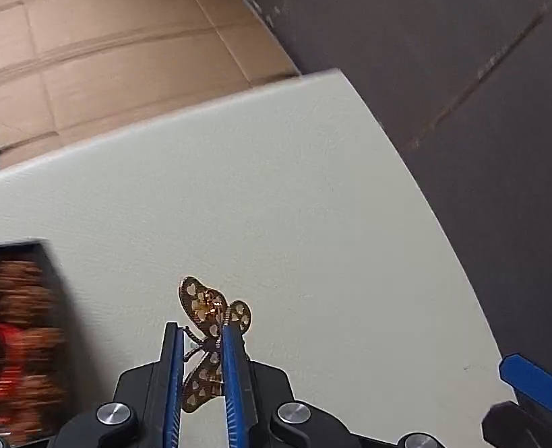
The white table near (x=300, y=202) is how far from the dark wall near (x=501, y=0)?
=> Around 49.6 centimetres.
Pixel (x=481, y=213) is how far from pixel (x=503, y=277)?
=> Around 12.1 centimetres.
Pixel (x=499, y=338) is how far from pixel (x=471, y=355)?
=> Around 50.6 centimetres.
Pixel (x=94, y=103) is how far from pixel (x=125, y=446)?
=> Around 82.8 centimetres.
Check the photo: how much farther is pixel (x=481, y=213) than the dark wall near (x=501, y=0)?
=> Roughly 18.1 centimetres.
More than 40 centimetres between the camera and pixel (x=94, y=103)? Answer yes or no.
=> yes
